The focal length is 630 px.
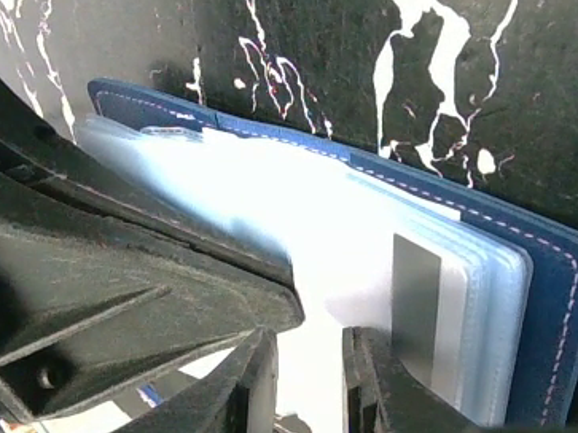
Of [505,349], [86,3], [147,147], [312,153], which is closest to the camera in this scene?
[505,349]

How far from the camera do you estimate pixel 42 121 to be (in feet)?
0.581

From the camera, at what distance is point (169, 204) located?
18.1 centimetres

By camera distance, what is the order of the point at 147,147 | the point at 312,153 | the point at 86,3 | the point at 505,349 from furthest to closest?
the point at 86,3 > the point at 147,147 > the point at 312,153 > the point at 505,349

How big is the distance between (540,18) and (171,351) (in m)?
0.126

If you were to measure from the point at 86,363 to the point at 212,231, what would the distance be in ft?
0.175

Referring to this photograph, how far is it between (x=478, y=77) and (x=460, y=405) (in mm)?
69

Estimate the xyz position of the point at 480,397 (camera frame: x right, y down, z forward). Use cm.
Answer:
(4.1, 3.9, 12.8)

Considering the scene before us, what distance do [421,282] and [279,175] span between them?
43 millimetres

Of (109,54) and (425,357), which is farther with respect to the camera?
(109,54)

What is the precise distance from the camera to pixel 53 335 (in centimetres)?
16.3

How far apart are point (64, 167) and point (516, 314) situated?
0.118 m

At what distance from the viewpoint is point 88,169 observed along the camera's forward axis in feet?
0.566

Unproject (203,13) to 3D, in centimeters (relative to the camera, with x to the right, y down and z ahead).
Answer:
(-2.1, -5.0, 16.1)

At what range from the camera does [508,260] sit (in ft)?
0.360

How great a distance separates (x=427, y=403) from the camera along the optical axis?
9.1cm

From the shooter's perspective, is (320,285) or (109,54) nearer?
(320,285)

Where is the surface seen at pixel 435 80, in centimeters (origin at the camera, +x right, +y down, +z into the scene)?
(2.7, -2.5, 11.5)

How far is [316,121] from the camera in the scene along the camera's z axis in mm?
145

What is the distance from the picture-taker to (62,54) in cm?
23.7

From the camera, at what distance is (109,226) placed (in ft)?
0.521

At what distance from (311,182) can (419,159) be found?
26 mm
